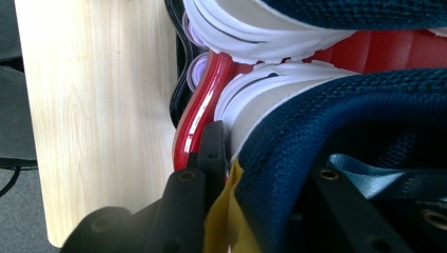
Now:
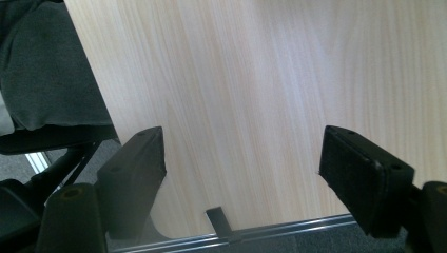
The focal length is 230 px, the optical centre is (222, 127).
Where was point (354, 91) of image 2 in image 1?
hidden
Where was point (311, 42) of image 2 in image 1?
[162, 151]
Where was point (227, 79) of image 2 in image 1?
[117, 160]
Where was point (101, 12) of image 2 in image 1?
[51, 113]
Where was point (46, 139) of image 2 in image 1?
out of view
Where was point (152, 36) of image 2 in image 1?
[79, 131]
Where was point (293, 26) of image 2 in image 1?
[155, 143]
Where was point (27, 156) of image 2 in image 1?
out of view
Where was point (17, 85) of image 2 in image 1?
out of view
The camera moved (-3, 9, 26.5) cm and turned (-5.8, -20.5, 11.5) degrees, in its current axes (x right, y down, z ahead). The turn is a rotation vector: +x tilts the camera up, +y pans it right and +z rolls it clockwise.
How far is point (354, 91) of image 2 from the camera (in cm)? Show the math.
Match in image 1: hidden, so can't triangulate
Depth by eye: about 23.1 cm
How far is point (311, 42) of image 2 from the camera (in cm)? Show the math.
Match in image 1: (162, 151)
Lens distortion: small
With the camera's turn undone = (162, 151) rotated by (5.8, 20.5, -11.5) degrees = (249, 130)
Disparity in y = 130 - 42 = 88 px
Pixels from centre = 130 - 127 = 3 px
Depth = (focal length * move down - pixels from centre * move ahead) / disparity = (230 * 9 - 3 * 26.5) / 88 = (2070 - 79.5) / 88 = 1990.5 / 88 = 22.6 cm
